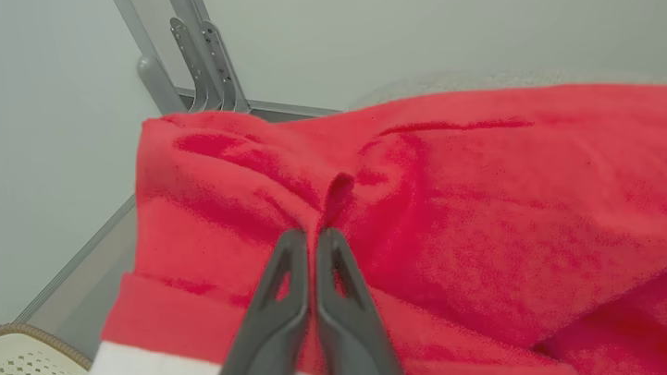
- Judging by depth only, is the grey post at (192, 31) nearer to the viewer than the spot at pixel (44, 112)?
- no
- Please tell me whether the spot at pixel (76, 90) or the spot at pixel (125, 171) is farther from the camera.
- the spot at pixel (125, 171)
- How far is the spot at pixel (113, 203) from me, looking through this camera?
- 695 mm
